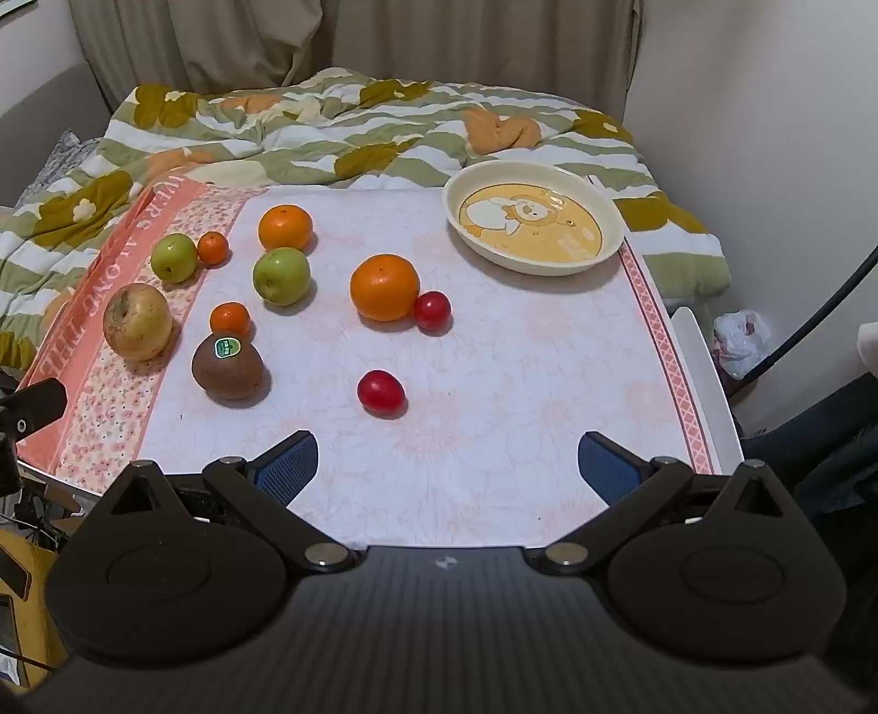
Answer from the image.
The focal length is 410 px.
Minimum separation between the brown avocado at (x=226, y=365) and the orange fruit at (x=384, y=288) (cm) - 9.0 centimetres
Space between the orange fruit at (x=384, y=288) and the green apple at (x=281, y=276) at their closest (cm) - 4.6 centimetres
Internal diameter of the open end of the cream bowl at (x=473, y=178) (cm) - 19.4 centimetres
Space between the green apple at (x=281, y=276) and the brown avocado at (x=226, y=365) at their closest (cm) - 6.0 centimetres
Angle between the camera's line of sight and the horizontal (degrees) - 56°
